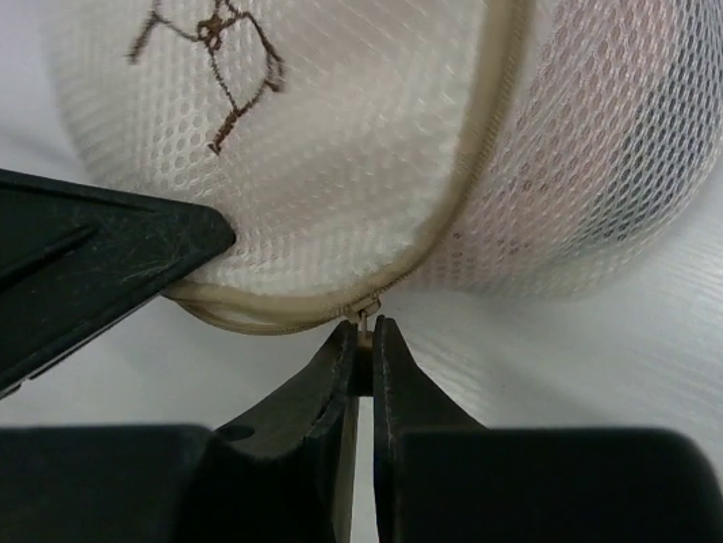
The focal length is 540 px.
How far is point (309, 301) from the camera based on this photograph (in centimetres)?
14.9

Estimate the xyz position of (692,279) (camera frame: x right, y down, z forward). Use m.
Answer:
(0.115, 0.003, 0.179)

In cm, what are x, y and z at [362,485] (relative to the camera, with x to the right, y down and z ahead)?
(0.0, 1.8, 4.5)

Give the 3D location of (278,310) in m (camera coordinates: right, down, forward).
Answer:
(-0.023, 0.011, 0.153)

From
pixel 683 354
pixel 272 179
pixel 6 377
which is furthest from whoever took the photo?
pixel 683 354

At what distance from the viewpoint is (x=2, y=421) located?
31.7 cm

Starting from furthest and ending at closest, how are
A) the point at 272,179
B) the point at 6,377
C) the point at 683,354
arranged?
the point at 683,354
the point at 272,179
the point at 6,377

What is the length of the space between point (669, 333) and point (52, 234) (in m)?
0.20

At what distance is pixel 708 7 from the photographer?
16.8 centimetres

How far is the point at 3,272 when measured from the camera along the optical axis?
0.454 ft

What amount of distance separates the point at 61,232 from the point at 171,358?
0.14 meters

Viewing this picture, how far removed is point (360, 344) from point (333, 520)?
2.30 inches

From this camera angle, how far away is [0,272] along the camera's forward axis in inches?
5.44

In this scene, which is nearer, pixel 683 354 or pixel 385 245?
pixel 385 245

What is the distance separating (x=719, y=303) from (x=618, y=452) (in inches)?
7.03

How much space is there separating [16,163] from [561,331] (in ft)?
1.04

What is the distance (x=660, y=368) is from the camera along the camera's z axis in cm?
18.2

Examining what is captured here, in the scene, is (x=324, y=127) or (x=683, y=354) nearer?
(x=324, y=127)

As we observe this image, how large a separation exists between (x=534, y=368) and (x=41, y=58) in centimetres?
32.0

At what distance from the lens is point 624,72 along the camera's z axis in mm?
163

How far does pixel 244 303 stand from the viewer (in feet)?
0.51

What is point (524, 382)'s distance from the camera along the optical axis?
0.20 m

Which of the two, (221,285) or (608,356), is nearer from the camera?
(221,285)
